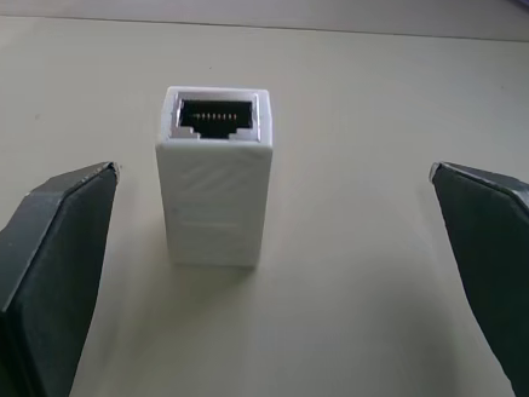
From the viewpoint of this photo, the white coupler is 8.9 cm away.
From the image, the width of the white coupler is estimated at 2.1 cm.
The length of the white coupler is about 3.9 cm.
